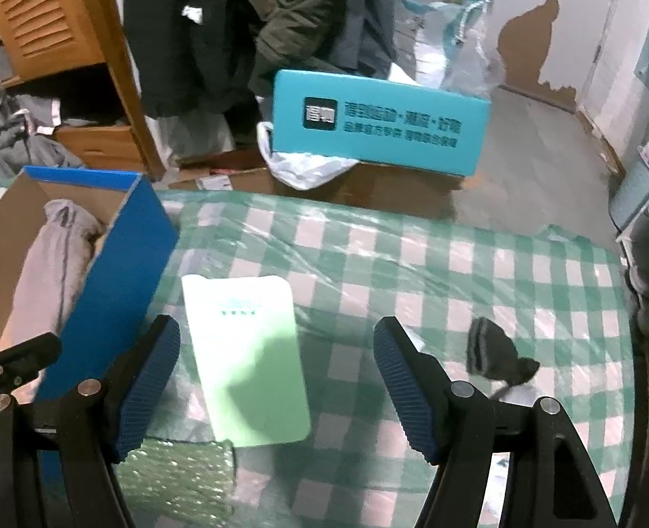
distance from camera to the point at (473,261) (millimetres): 364
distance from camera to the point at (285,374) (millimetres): 304
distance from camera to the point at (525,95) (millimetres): 1306
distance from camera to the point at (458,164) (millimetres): 505
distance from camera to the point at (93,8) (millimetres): 415
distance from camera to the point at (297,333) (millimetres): 326
